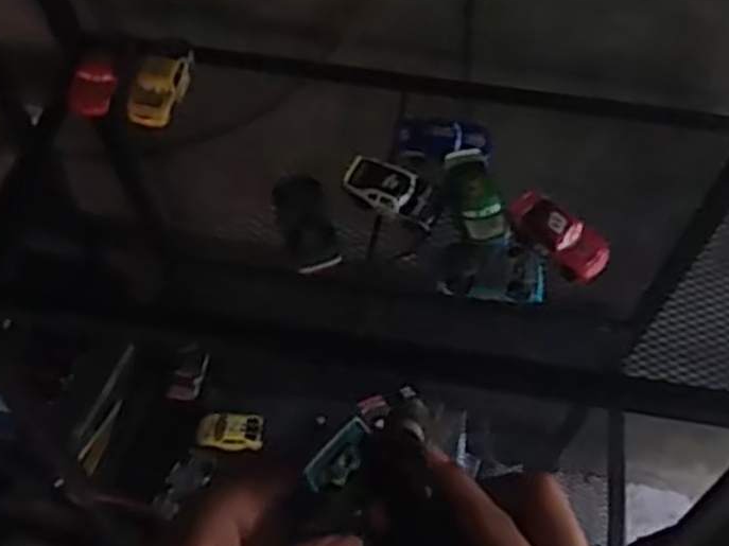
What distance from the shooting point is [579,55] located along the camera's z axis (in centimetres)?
62.3

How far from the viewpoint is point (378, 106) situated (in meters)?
0.740

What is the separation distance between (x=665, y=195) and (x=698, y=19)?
0.237m

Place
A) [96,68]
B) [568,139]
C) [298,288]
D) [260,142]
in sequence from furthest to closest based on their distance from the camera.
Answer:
[298,288]
[260,142]
[568,139]
[96,68]

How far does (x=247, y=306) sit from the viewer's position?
3.179 feet

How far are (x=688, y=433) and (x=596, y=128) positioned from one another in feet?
2.679

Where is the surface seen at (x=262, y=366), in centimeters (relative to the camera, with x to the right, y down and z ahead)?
(-11.9, 10.7, 98.9)

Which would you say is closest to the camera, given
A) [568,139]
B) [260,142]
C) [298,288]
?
[568,139]

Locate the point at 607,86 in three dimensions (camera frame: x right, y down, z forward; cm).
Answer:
(19.9, -15.4, 64.5)

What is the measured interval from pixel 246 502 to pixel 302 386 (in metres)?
0.639

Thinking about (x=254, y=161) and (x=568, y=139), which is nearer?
(x=568, y=139)

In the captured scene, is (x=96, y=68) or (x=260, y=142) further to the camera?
(x=260, y=142)

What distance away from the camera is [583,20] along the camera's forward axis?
58.9 cm

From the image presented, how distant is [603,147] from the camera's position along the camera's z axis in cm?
73.3

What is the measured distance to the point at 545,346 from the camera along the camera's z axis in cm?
92.1

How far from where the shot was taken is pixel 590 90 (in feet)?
2.147

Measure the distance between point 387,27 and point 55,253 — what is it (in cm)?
43.8

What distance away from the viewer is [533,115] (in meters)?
0.693

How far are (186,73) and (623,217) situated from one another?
0.451m

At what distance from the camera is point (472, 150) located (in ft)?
1.890

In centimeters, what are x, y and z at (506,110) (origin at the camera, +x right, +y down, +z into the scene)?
(12.4, -14.2, 68.8)

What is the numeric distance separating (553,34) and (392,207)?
0.631ft
